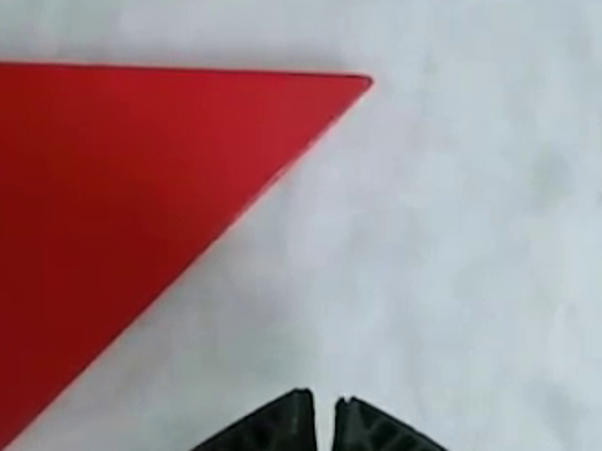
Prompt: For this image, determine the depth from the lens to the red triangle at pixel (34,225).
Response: approximately 5.0 in

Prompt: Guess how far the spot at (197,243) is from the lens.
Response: approximately 5.1 in

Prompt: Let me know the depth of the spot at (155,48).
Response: approximately 5.3 in

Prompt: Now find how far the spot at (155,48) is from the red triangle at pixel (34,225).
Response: approximately 1.3 in

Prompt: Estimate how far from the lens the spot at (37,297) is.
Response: approximately 5.0 in

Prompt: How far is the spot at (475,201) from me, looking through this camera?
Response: approximately 5.5 in

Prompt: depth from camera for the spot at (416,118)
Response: approximately 5.4 in

